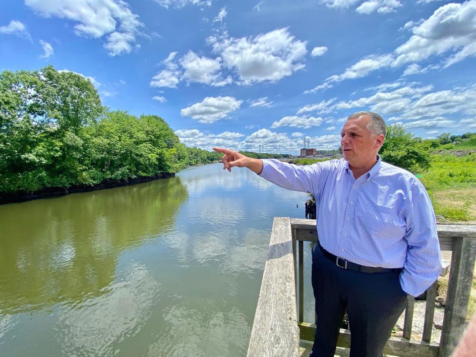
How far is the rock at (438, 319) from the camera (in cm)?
303.9
